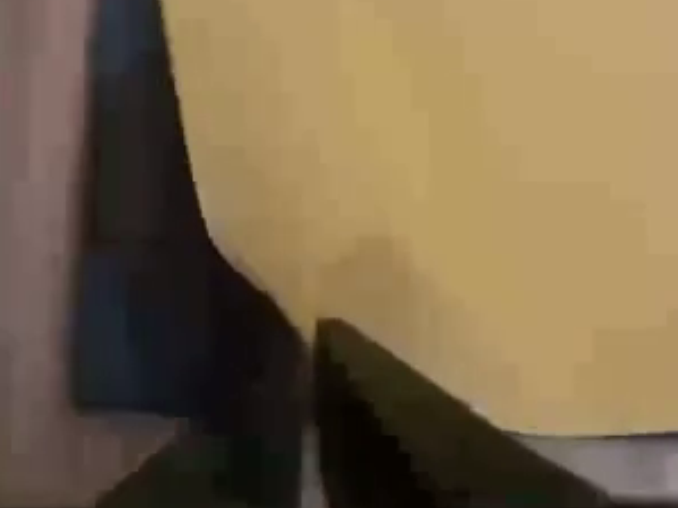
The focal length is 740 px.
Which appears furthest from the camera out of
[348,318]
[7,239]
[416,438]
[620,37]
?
[620,37]

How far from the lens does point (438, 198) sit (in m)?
0.142

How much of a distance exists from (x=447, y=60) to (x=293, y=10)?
0.033 meters

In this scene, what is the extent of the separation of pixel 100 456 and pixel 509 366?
76 mm

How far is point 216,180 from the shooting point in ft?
0.407

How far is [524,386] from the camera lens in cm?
14.1

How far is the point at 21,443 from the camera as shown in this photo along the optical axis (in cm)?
9.9

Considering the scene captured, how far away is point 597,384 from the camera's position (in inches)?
5.79

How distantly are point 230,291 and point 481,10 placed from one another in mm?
79

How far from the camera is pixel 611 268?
6.00 inches

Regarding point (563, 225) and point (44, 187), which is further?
point (563, 225)

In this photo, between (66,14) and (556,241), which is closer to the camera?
(66,14)

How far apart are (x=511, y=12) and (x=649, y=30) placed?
0.034 m

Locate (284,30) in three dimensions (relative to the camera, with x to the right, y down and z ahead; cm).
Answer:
(-1.0, -4.2, 13.5)

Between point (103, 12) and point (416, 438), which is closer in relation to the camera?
point (416, 438)

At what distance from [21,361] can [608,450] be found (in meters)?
0.108

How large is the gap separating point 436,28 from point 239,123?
4.7 cm

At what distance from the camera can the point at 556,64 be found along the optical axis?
0.514ft

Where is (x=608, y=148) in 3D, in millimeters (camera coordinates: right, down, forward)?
(54, -22, 157)

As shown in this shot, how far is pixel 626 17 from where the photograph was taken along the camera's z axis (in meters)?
0.165

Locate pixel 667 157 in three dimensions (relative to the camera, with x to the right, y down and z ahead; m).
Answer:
(0.068, -0.020, 0.162)

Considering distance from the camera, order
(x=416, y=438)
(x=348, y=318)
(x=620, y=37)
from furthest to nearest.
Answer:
(x=620, y=37)
(x=348, y=318)
(x=416, y=438)

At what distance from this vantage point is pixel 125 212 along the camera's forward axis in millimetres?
115
